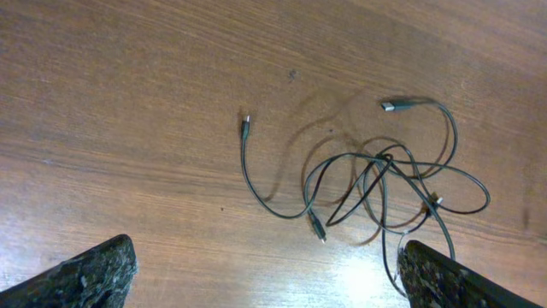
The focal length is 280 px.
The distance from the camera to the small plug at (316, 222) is 36.1 centimetres.
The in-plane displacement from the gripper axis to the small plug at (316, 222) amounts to 5.5 centimetres to the right and 16.6 centimetres down.
